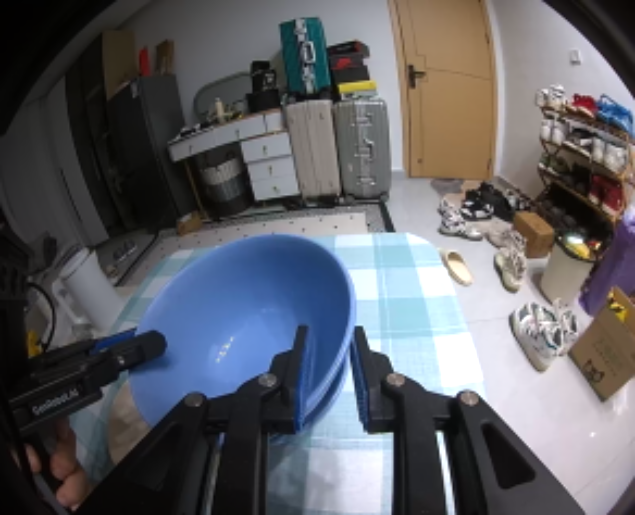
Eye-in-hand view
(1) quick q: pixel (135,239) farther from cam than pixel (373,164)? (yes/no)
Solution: Yes
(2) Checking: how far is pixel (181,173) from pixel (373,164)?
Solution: 178 centimeters
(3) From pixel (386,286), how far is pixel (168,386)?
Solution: 38 centimeters
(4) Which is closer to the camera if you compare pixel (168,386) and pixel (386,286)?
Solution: Pixel (168,386)
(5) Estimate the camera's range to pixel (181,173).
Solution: 189 centimeters
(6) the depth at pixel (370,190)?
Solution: 182 centimeters
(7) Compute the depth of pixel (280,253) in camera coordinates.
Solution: 20 centimeters
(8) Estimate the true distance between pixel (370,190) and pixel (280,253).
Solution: 178 centimeters
